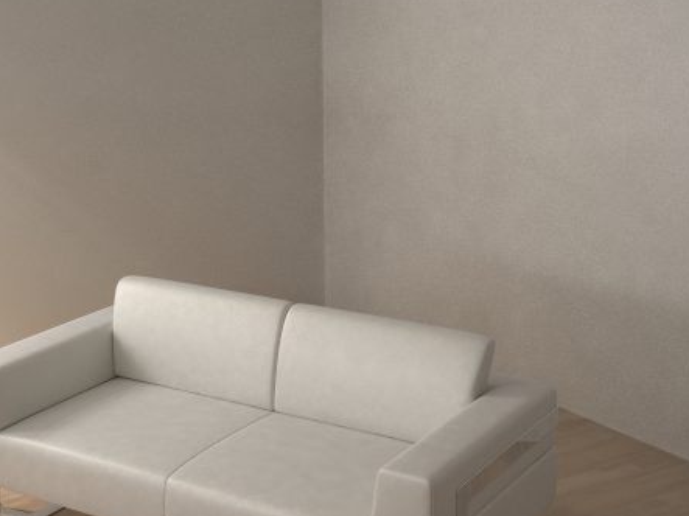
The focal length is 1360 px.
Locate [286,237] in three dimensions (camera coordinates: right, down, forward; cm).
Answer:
(-30, -11, 700)

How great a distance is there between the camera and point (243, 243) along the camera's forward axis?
686cm

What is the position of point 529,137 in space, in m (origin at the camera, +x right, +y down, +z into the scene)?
(0.77, -0.51, 5.77)

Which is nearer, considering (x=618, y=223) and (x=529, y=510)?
(x=529, y=510)

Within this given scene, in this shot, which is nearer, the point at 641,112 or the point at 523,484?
the point at 523,484

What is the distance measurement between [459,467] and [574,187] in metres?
2.05

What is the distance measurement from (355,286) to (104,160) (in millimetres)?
1471

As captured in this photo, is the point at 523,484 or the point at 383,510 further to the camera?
the point at 523,484

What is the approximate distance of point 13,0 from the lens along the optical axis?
5877 mm

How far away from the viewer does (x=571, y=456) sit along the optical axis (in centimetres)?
538

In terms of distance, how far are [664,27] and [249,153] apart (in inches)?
93.8

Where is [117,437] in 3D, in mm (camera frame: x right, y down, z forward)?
(-731, 572, 4427)

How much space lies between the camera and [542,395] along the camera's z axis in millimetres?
4357

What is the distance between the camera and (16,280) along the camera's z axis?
618cm

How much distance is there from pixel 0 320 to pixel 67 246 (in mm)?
455

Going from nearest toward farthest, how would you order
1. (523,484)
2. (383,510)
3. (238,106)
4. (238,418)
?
(383,510)
(523,484)
(238,418)
(238,106)

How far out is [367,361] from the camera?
4484 millimetres

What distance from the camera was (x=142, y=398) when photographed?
4.76 meters

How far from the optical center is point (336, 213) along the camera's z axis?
23.0ft

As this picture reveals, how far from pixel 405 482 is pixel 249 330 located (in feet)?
3.71

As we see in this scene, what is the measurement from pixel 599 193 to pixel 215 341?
1.71 metres

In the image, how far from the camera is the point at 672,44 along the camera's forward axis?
5.07 metres

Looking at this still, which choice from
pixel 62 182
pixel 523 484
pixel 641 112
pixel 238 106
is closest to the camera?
pixel 523 484
